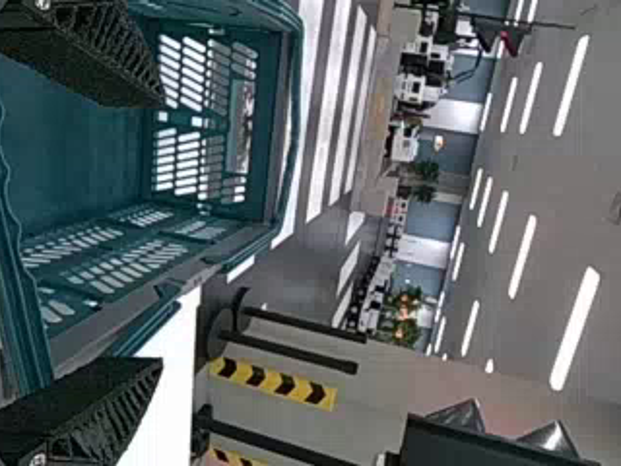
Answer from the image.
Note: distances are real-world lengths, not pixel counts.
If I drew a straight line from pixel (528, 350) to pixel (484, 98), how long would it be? about 913 cm
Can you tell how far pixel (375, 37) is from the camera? about 580 cm
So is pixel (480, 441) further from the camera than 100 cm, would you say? yes
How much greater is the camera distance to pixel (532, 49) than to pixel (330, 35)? about 454 cm
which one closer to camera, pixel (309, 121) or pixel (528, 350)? pixel (309, 121)
